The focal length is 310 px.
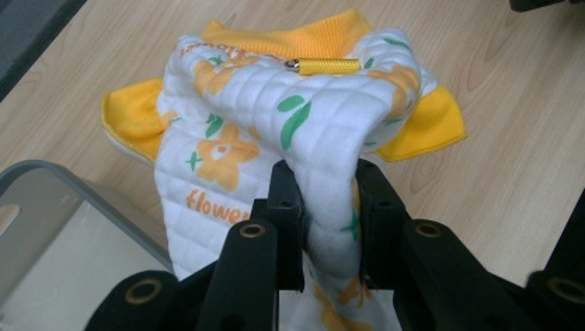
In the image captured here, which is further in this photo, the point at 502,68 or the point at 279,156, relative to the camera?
the point at 502,68

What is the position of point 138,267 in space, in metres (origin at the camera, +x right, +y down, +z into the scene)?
(-0.158, 0.104, 0.309)

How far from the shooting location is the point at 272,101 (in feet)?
0.307

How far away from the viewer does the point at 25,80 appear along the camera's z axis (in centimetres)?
37.1

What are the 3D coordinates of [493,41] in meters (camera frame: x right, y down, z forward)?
(0.215, -0.133, 0.323)

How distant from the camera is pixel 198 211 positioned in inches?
5.39

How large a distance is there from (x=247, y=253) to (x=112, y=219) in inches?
8.28

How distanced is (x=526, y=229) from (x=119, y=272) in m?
0.399

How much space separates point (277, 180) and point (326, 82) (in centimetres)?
3.3

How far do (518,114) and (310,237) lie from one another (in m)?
0.320

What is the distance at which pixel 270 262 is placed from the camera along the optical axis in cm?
6.1

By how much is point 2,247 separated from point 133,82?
0.679 feet

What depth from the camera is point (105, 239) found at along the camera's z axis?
319 millimetres

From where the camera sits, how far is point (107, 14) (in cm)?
38.0

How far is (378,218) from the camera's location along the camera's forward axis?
7.7 cm

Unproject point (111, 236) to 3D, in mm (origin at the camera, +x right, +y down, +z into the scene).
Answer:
(-191, 75, 319)

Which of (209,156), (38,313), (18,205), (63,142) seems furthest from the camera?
(63,142)

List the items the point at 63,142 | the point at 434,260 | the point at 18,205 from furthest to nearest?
the point at 63,142 > the point at 18,205 > the point at 434,260

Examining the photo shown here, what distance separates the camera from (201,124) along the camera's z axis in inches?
6.07

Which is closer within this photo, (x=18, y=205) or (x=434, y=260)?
(x=434, y=260)

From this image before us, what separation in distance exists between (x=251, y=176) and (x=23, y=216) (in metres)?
0.283

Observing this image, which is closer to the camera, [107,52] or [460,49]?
[460,49]

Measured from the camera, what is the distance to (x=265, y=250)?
0.211ft
